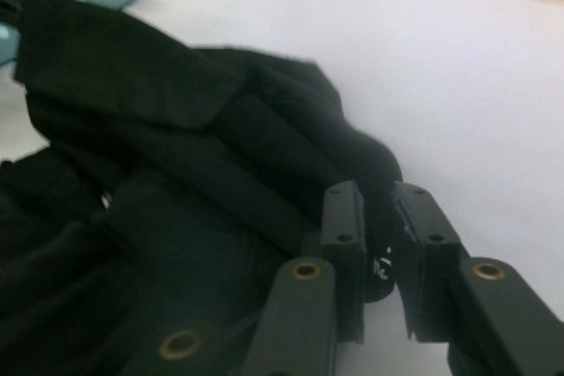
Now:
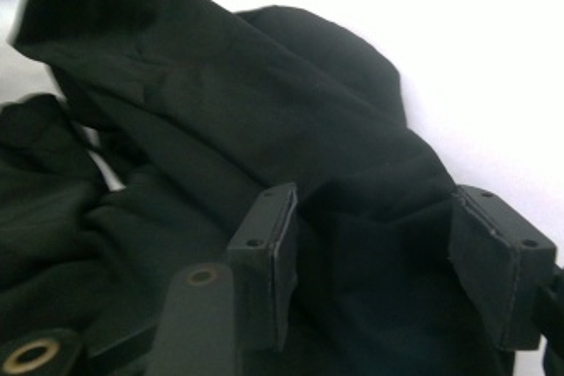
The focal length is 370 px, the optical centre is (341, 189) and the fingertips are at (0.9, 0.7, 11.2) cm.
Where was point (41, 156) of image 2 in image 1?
[53, 205]
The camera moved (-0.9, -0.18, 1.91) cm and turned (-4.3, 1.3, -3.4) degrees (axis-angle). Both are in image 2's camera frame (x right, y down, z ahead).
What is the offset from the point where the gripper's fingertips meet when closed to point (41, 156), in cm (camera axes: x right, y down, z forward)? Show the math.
In image 1: (53, 205)
Lens distortion: small
With the camera's turn undone = (53, 205) rotated by (4.3, -1.3, 3.4) degrees = (39, 160)
Disparity in y = 160 − 156 = 4 px, too small to triangulate
Depth by eye ≈ 19.1 cm
Right of the camera ≈ -15.7 cm
Down from the camera ≈ -1.7 cm
From the fingertips = (right, down, depth) − fingertips = (-15.7, -1.7, 19.1) − (0.9, 0.7, 11.2) = (-16.6, -2.4, 7.9) cm
If I closed now, would that point be between the fingertips? no
